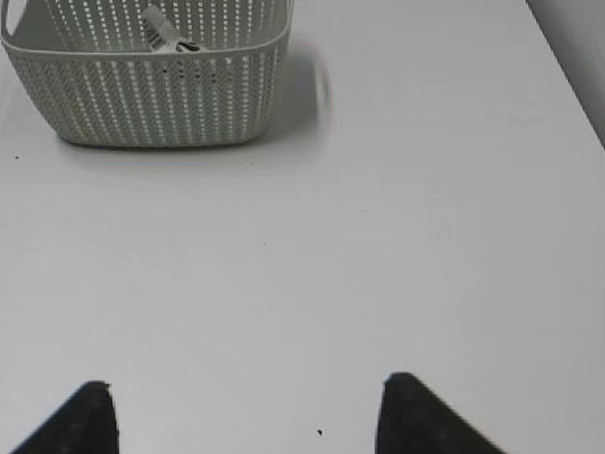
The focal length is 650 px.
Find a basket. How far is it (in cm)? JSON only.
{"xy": [147, 99], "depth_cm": 45.8}
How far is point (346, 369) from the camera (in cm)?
37.8
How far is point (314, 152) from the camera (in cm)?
49.6
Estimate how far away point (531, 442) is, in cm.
34.8
